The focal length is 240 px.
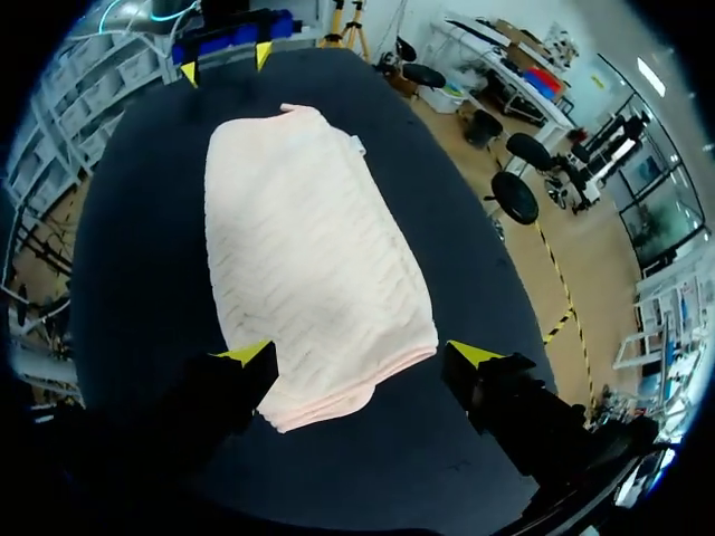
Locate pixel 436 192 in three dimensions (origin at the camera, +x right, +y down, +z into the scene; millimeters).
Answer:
(102, -102, 306)

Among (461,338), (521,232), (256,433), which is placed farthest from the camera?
(521,232)

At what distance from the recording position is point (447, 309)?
0.245m

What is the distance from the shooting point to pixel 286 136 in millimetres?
258

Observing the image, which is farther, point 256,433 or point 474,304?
point 474,304

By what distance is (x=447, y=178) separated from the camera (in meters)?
0.322

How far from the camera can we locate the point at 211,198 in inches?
8.39

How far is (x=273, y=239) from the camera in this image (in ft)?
0.690

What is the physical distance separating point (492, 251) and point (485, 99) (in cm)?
262.6

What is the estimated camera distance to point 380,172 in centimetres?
30.1

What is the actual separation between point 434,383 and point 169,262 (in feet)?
1.082

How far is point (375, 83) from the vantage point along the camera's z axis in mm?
396

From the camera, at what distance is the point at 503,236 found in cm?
120.2

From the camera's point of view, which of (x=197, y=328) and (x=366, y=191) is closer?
(x=197, y=328)

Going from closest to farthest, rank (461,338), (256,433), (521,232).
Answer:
(256,433)
(461,338)
(521,232)

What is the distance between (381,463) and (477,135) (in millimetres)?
1795

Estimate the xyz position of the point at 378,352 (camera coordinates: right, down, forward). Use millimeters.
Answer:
(13, 73, 189)

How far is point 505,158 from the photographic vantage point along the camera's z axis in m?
1.496

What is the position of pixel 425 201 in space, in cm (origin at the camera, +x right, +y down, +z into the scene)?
(8.2, -8.5, 29.6)

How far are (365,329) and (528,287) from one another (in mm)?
1347

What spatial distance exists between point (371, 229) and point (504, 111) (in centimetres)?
263.6

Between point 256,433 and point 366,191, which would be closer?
point 256,433

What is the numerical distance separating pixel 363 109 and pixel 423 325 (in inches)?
14.21
